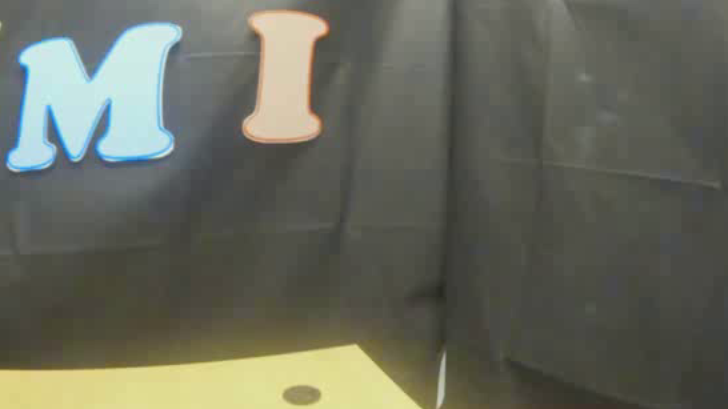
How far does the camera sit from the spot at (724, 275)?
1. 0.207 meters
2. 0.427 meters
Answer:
2.
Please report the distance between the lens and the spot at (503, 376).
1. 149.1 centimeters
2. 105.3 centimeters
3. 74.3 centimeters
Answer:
3.
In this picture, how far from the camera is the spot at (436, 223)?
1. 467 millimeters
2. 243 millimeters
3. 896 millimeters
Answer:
3.
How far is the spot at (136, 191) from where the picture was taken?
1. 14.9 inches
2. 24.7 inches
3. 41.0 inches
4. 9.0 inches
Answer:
2.
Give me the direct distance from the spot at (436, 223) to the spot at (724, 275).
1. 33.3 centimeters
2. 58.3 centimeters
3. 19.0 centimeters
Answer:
2.
